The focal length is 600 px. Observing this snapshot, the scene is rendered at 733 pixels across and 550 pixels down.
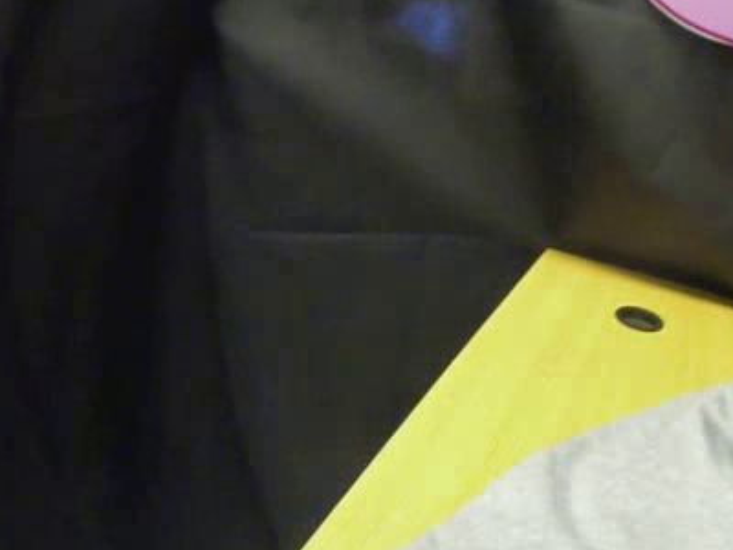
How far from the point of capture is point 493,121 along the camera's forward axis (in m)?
0.626

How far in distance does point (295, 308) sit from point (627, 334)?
1.260ft

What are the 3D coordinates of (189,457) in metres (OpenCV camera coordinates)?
(-0.242, 0.247, 0.703)

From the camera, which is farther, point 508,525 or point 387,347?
point 387,347

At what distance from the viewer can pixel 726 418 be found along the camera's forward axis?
0.383 metres

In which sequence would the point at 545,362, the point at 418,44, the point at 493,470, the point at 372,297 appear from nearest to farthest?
the point at 493,470 → the point at 545,362 → the point at 418,44 → the point at 372,297

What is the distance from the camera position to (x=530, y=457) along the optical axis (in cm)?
35.0

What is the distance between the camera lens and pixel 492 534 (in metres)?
0.294

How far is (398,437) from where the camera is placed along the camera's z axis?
1.274ft

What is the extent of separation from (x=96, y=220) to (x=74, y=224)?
3.0 centimetres

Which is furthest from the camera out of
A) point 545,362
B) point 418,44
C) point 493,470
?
point 418,44

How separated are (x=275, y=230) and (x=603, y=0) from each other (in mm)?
448

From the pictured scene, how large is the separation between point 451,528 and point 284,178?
1.516 feet

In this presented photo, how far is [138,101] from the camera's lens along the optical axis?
20.38 inches

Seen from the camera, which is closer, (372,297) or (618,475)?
(618,475)

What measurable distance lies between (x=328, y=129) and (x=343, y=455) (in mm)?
500

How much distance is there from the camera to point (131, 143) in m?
0.525

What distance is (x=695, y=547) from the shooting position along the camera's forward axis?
26.5 cm

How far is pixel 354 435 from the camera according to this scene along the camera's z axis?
2.595 ft

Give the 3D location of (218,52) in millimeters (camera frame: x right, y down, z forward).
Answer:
(-176, -266, 580)

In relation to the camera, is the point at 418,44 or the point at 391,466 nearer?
the point at 391,466

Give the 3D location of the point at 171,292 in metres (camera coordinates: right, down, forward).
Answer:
(-0.220, 0.015, 0.630)

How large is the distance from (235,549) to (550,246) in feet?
2.263
